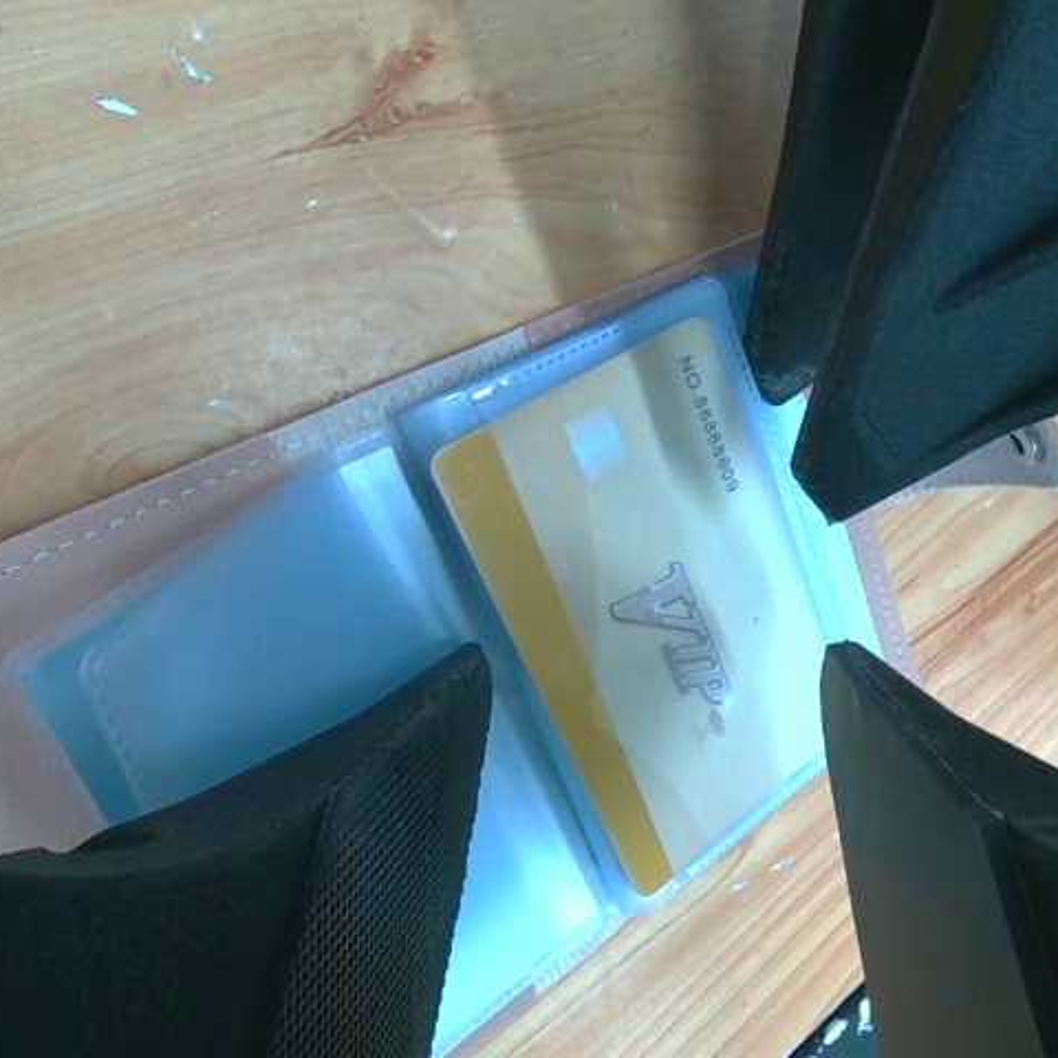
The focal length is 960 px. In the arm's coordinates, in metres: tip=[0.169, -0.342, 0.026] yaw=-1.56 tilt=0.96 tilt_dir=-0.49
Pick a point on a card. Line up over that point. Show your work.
Card: pixel (613, 497)
Spot straight below the gripper: (616, 646)
Gap right in the picture ~ -0.001 m
Gap up in the picture ~ 0.025 m
Picture right, in the arm's axes = (cos(yaw), sin(yaw)) = (cos(-1.56), sin(-1.56)) = (0.011, -1.000)
Picture up, in the arm's axes = (-sin(yaw), cos(yaw)) = (1.000, 0.011)
Move = gap right * picture right + gap up * picture up = -0.001 * (0.011, -1.000) + 0.025 * (1.000, 0.011) = (0.025, 0.001) m
Goal = tip + move = (0.169, -0.342) + (0.025, 0.001) = (0.194, -0.341) m
Distance to move = sqrt(0.025**2 + 0.001**2) = 0.025 m
Already lined up (within 0.02 m)? 0.025 >= 0.02, so no
